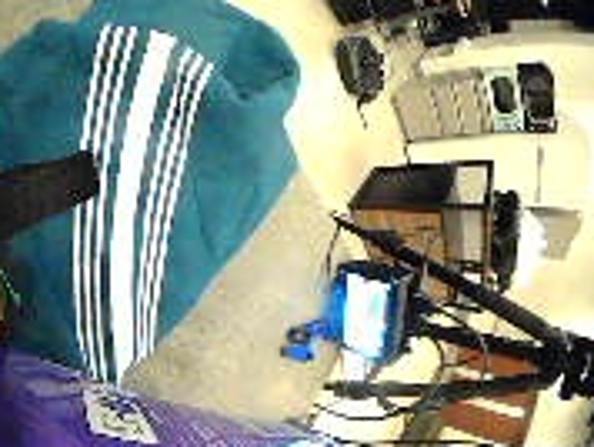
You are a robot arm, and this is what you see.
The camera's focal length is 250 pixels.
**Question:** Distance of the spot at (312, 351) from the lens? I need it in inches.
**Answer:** The spot at (312, 351) sits about 12 in away.

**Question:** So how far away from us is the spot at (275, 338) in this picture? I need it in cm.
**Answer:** Close to 29 cm.

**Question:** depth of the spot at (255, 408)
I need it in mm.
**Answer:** Its depth is about 266 mm.

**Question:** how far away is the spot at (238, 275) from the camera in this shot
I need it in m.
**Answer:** 0.25 m, roughly.

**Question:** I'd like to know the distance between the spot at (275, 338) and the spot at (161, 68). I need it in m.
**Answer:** 0.29 m or so.

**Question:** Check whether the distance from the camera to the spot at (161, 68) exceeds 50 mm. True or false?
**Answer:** true

